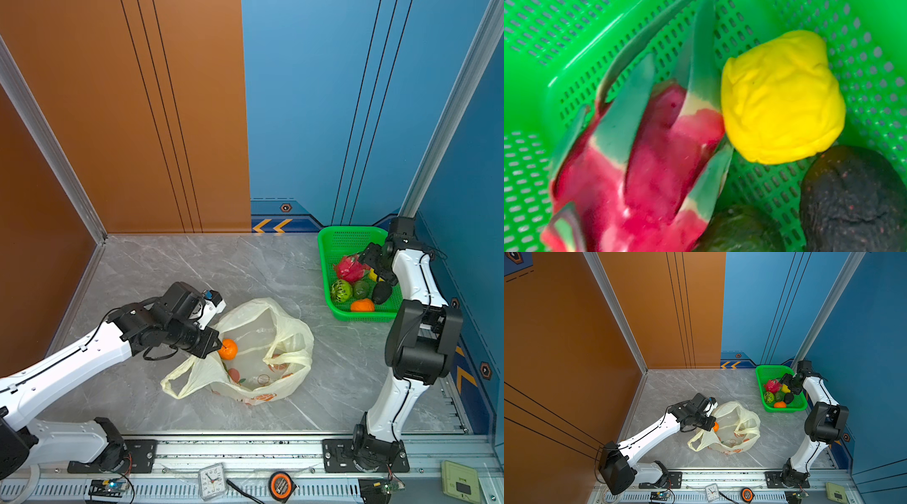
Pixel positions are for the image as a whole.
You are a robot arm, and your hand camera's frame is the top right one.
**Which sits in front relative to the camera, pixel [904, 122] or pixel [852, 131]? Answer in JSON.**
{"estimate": "pixel [904, 122]"}

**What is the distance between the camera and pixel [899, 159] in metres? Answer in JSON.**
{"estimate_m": 0.168}

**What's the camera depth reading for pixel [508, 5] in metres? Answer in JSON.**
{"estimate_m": 0.219}

